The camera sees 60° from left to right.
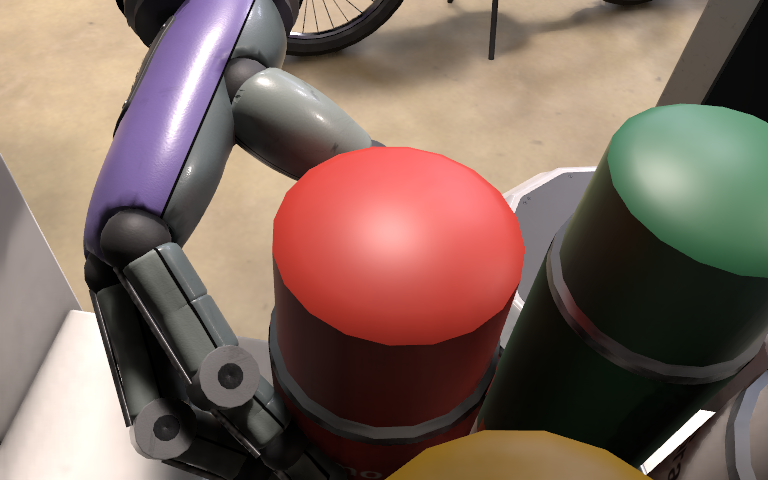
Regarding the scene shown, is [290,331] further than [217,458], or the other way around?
[217,458]

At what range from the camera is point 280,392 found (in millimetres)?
174

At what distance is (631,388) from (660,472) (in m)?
0.023

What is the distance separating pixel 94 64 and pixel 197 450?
195.8 cm

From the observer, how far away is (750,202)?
149 millimetres

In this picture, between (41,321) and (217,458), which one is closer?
(217,458)

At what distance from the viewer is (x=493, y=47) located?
2016mm

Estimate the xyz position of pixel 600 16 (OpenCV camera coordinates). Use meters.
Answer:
(0.724, -0.748, 2.233)

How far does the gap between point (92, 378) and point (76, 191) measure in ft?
4.553

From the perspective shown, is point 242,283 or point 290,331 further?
point 242,283

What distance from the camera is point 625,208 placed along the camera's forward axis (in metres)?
0.151

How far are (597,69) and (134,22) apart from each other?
2016 millimetres

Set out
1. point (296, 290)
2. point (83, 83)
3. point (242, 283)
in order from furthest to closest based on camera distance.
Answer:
point (83, 83), point (242, 283), point (296, 290)

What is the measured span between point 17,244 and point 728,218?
305mm

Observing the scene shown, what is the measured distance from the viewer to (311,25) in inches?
82.00

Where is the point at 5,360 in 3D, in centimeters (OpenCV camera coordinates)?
(-18.4, 5.9, 32.4)

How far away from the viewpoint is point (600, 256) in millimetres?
164

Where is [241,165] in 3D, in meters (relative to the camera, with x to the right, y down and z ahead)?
(-0.361, -0.189, 1.691)

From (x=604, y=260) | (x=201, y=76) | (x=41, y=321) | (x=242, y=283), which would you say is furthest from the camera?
(x=242, y=283)

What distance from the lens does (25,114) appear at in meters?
1.748

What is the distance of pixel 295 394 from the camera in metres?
0.165

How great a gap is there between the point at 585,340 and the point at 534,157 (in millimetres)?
1665

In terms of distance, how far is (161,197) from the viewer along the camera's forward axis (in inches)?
6.71
